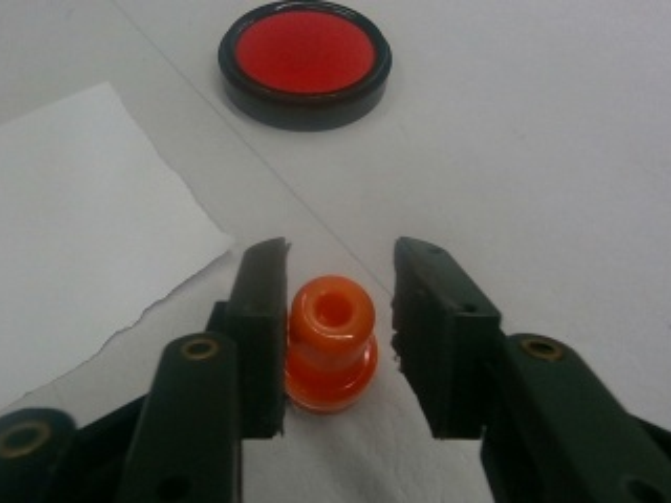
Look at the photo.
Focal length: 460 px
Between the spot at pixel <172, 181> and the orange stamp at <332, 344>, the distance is 9.8cm.
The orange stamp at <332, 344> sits 8.9cm from the camera.
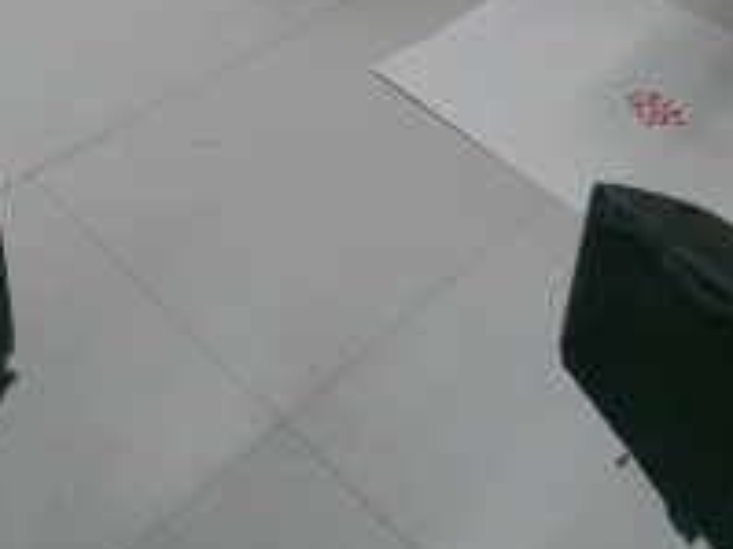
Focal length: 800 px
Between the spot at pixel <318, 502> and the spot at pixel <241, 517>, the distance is 1.6cm.
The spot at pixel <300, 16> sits 25.1cm from the camera.
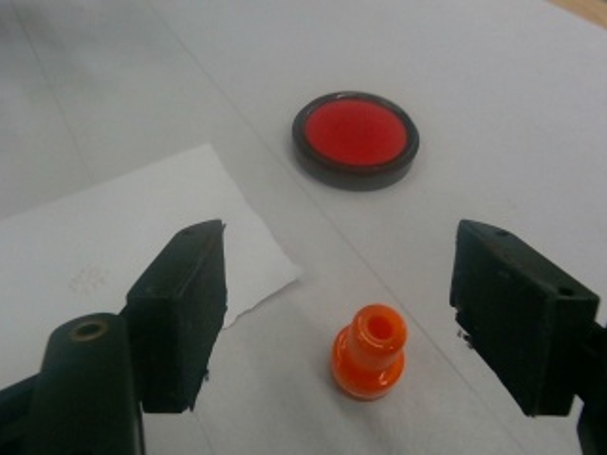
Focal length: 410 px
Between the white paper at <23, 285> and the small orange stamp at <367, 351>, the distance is 15.0cm.
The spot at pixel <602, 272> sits 18.9cm from the camera.
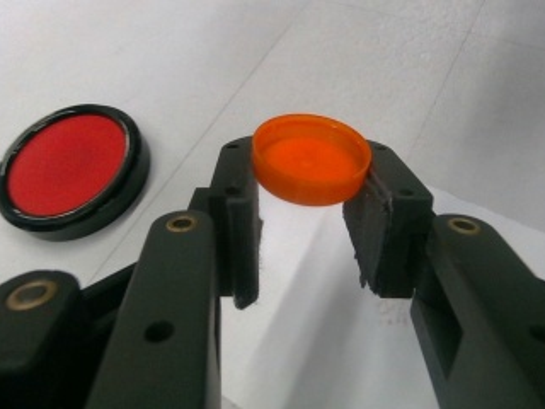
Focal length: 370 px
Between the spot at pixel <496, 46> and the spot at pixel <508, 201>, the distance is 9.1cm.
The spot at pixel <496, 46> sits 18.4cm from the camera.
